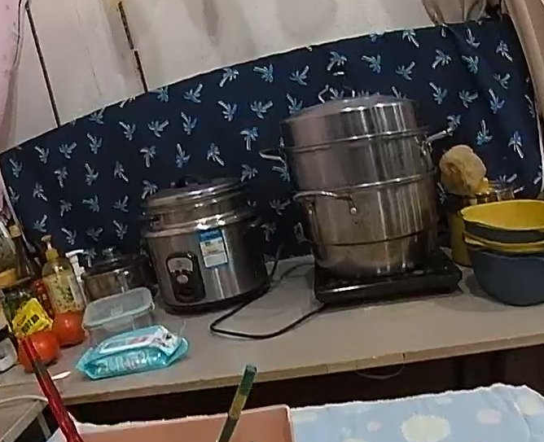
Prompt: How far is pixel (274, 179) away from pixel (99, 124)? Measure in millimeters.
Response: 479 millimeters

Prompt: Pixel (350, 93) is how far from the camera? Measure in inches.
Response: 47.9 inches

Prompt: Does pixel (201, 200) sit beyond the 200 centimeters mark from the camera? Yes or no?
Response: no

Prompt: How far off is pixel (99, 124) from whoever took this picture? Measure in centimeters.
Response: 128.5 centimeters

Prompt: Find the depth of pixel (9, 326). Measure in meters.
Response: 1.058 meters

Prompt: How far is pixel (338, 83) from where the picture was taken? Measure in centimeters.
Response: 121.4 centimeters

